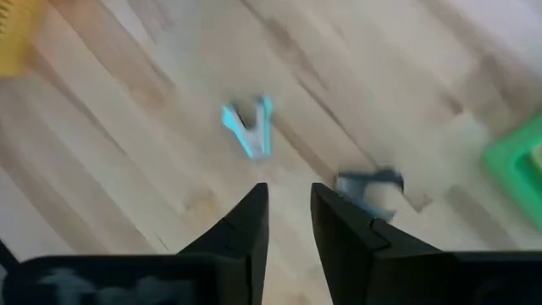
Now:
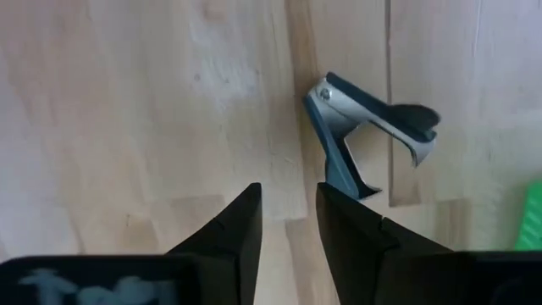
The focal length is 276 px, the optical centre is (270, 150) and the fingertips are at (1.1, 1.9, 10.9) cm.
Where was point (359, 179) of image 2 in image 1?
[384, 211]
